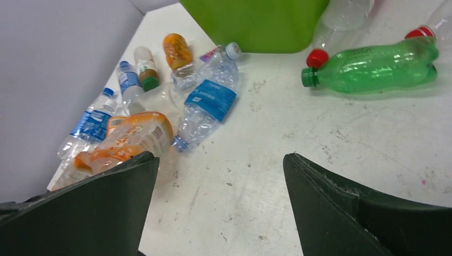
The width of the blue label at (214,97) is 5.8 cm.
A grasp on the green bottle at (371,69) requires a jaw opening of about 6.0 cm.
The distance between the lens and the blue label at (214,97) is 44.7 cm.
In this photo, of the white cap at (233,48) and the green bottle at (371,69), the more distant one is the white cap.
